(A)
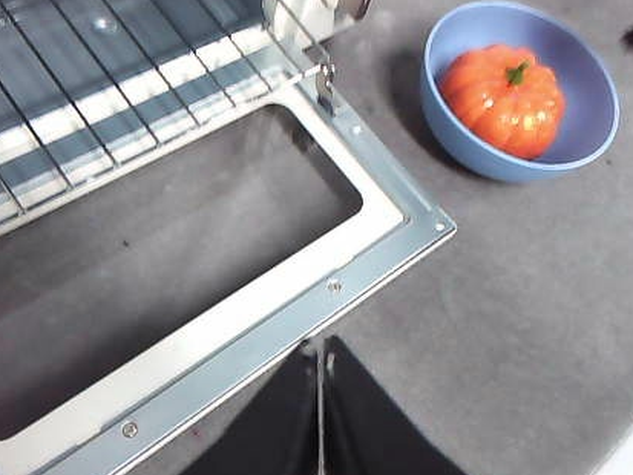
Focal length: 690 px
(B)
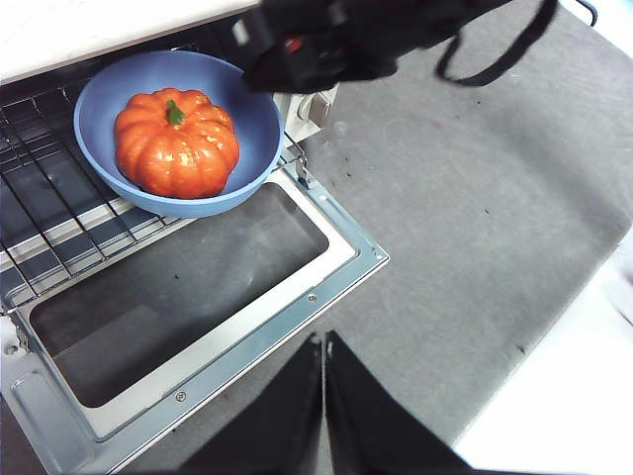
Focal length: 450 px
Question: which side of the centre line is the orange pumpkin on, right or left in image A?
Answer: Right

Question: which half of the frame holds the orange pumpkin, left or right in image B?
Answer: Left

